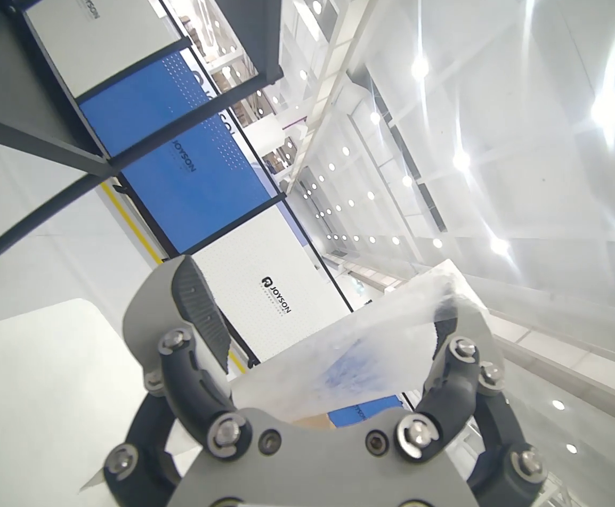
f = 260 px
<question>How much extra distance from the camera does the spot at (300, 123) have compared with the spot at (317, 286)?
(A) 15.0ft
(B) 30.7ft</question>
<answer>B</answer>
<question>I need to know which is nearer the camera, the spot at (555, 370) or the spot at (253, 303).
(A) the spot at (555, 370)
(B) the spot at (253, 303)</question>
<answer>B</answer>
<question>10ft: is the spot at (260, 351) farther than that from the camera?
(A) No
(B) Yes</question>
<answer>A</answer>
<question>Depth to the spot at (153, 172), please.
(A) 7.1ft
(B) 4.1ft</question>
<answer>A</answer>
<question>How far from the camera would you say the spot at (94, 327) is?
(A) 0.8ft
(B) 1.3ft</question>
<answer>B</answer>
